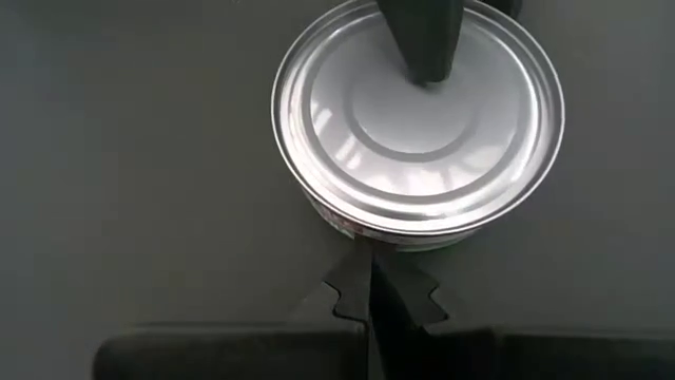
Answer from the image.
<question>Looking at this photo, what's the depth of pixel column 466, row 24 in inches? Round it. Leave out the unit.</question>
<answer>4</answer>
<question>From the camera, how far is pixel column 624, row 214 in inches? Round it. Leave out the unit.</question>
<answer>5</answer>
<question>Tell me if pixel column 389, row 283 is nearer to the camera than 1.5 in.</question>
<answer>no</answer>
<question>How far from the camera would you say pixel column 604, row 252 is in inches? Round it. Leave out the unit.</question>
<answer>5</answer>
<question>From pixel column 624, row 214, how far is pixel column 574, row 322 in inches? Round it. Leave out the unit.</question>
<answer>2</answer>
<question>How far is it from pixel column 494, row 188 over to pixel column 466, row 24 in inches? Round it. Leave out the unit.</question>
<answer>2</answer>
